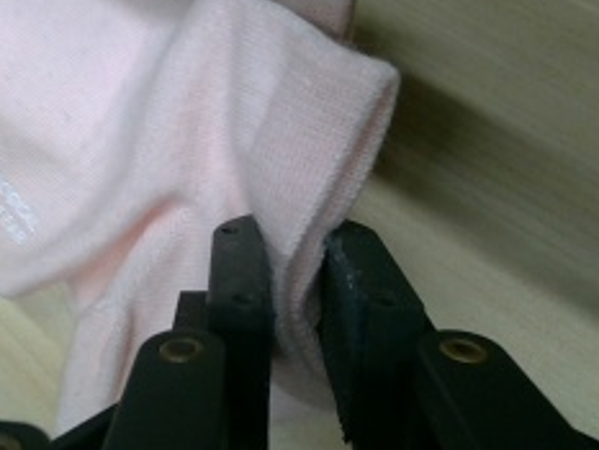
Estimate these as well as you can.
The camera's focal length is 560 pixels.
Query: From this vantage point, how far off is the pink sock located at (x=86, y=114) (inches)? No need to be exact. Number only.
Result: 4
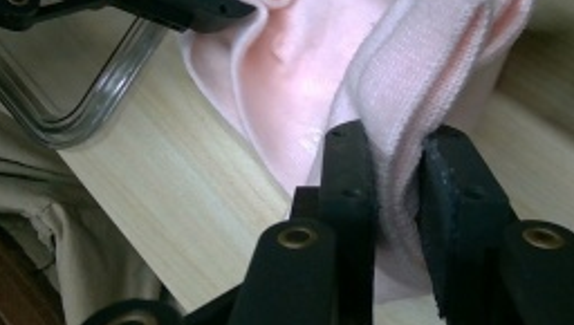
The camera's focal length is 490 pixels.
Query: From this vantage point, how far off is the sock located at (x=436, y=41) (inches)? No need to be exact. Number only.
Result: 4
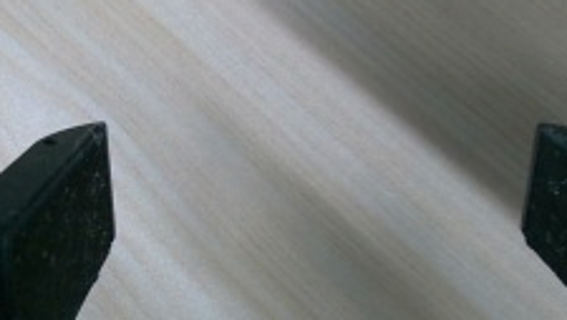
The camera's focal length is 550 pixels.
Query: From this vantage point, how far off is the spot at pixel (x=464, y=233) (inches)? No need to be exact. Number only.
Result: 5
